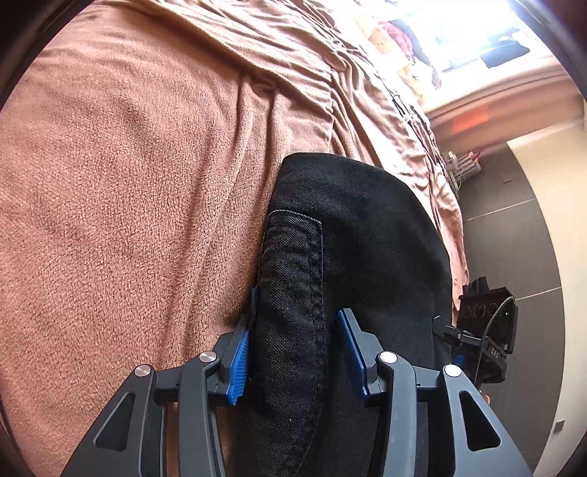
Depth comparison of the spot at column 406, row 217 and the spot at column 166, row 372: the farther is the spot at column 406, row 217.
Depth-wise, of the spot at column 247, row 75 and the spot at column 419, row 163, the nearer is the spot at column 247, row 75.
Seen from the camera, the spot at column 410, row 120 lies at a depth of 0.55 meters.
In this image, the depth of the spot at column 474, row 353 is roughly 0.18 meters.
